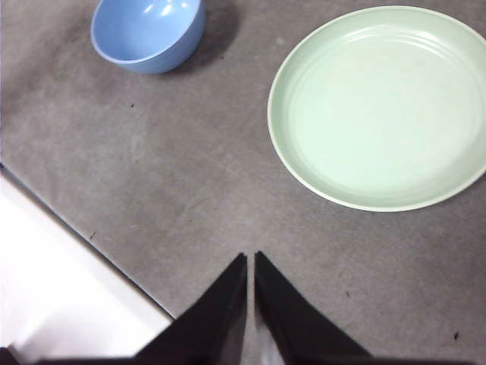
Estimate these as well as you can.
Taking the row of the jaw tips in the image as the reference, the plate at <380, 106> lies above it.
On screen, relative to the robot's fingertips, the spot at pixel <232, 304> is lower.
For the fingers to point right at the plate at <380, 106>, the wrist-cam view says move up.
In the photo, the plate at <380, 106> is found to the right of the gripper.
